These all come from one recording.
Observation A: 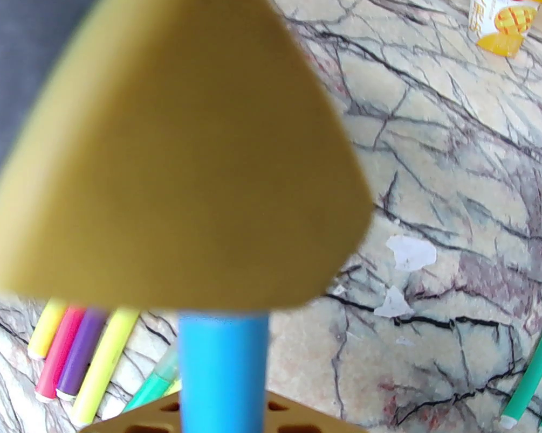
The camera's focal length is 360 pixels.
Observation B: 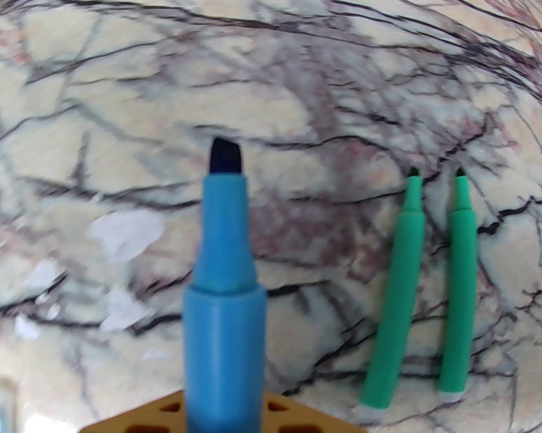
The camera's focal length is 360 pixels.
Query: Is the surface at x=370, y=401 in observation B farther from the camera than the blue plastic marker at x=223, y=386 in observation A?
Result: Yes
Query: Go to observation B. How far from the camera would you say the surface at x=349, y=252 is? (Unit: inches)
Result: 6.7
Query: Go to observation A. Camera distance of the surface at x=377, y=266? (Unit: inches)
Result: 8.8
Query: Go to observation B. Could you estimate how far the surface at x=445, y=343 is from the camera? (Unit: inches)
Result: 6.1
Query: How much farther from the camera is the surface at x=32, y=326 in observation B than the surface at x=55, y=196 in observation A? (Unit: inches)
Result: 4.6
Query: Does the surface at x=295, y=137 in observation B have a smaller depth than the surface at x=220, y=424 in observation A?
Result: No
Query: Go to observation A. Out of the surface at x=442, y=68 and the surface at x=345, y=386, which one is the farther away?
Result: surface at x=442, y=68
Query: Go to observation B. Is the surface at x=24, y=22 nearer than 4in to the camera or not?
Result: No
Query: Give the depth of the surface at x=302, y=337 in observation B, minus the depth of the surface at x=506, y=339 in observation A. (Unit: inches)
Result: -1.3
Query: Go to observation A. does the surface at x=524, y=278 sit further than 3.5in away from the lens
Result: Yes
